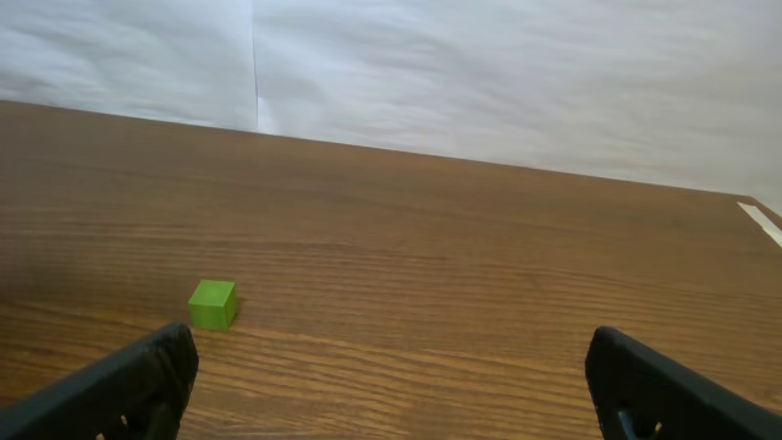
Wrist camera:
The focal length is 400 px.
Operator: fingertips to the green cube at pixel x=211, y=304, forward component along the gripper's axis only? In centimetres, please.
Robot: approx. 15.8cm
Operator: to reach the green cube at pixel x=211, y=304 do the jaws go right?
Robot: no
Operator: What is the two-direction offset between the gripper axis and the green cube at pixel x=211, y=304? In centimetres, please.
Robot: left 13.5cm; down 12.0cm
